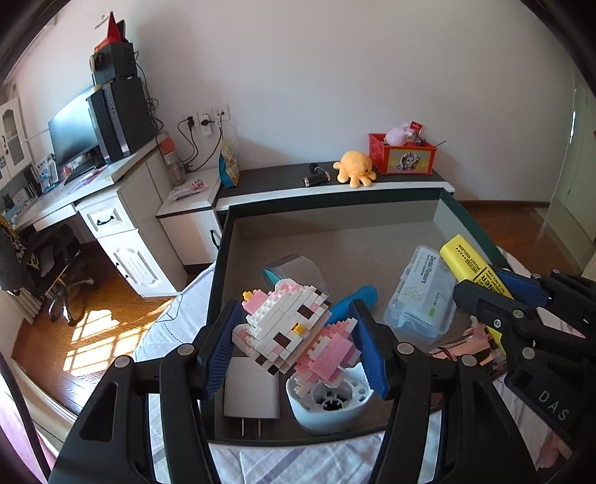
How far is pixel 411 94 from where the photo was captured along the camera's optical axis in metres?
0.953

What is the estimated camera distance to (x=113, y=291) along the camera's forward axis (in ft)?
3.802

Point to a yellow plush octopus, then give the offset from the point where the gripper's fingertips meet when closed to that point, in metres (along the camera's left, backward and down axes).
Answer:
[354, 168], offset (-0.273, -0.829, -0.380)

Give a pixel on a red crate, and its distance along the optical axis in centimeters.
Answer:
(402, 155), 99.7 centimeters

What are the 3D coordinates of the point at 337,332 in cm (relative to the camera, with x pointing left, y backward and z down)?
(-1.9, -9.2, 3.7)

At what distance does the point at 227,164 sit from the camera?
102.2 centimetres

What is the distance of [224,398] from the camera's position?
135 mm

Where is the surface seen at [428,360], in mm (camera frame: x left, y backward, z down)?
(-49, -65, 42)

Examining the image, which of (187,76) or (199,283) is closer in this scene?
(199,283)

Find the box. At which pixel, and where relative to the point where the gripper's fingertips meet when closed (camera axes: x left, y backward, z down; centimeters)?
(220, 268), offset (6.5, -6.6, -1.4)

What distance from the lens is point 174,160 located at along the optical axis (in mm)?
1030

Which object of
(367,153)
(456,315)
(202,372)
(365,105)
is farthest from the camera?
(367,153)

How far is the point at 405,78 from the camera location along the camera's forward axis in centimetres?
89.3

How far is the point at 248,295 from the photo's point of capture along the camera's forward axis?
104 millimetres

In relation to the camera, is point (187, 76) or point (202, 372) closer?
point (202, 372)

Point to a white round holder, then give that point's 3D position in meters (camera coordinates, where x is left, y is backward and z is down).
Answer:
(328, 406), at (-0.021, -0.110, 0.094)

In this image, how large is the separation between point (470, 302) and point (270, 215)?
22.2 centimetres

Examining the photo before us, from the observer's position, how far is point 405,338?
17.7 centimetres

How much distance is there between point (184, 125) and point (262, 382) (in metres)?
1.261

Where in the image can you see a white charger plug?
[251, 391]

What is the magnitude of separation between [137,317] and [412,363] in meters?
1.365

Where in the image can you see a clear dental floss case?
(417, 294)

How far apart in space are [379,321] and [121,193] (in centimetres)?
93.1
